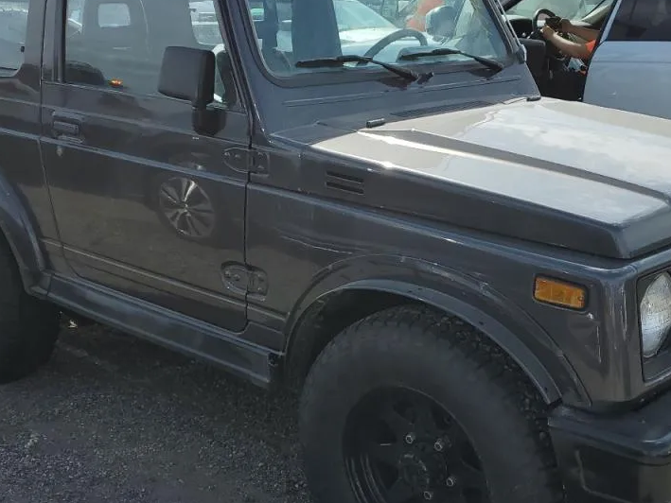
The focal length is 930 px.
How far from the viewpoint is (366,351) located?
255 cm

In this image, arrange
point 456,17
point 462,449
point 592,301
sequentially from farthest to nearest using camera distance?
point 456,17 → point 462,449 → point 592,301

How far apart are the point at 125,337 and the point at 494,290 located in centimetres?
284

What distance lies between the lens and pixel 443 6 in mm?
3707

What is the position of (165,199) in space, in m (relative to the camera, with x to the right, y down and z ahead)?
(-0.57, -0.17, 3.15)

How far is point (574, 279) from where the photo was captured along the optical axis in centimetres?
217

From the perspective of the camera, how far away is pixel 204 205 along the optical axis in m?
3.02

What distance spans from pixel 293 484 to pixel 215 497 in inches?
11.1

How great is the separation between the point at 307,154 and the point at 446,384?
2.64 ft

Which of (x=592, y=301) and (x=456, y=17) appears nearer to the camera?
(x=592, y=301)

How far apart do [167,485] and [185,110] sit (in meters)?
1.36

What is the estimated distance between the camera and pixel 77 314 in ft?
12.3

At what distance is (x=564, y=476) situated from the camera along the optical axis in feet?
7.36

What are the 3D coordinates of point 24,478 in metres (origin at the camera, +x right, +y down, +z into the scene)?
(-1.13, 0.83, 3.47)

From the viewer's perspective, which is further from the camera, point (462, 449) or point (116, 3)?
point (116, 3)

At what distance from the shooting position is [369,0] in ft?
11.2

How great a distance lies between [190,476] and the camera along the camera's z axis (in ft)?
11.3

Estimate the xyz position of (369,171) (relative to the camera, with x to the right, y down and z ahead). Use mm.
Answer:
(96, -223, 2585)

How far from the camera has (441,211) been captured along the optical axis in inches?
96.0

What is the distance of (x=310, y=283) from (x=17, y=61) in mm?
1667

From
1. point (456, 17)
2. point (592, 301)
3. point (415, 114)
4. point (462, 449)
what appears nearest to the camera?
point (592, 301)

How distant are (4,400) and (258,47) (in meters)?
2.09

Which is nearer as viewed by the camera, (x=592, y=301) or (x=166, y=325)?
(x=592, y=301)
